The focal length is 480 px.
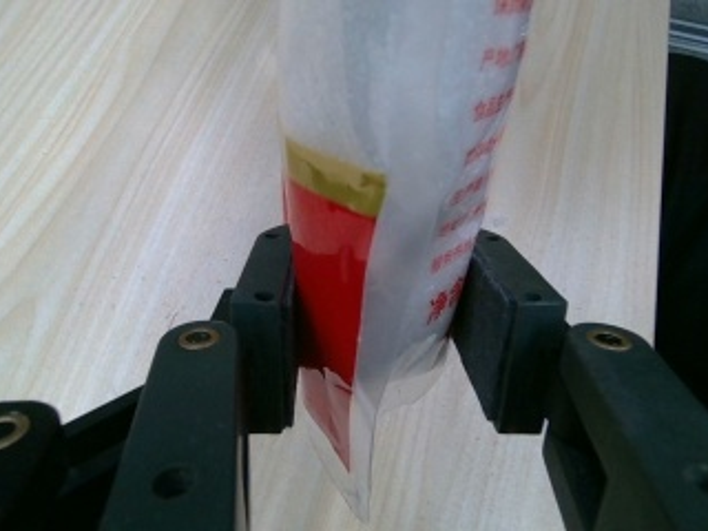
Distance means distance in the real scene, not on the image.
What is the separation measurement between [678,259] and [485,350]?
288 mm

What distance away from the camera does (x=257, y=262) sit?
0.092 meters

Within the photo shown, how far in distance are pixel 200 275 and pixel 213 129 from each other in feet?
0.246

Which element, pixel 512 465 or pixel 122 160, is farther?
pixel 122 160

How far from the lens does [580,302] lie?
0.193m

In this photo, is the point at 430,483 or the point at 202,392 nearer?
the point at 202,392

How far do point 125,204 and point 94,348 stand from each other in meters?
0.064

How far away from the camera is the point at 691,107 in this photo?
0.334 m

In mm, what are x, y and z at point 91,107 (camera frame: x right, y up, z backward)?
(-128, 77, -229)

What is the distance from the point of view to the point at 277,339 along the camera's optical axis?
79 mm

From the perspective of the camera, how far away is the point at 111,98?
231 millimetres

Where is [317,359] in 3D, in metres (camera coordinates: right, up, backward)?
(-0.007, -0.018, -0.091)

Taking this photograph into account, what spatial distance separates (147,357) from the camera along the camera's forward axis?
18.0 cm

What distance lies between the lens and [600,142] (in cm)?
22.5

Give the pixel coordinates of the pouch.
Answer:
(377, 155)

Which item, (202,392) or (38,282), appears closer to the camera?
(202,392)

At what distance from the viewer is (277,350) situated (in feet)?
0.261

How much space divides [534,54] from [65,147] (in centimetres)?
23.6
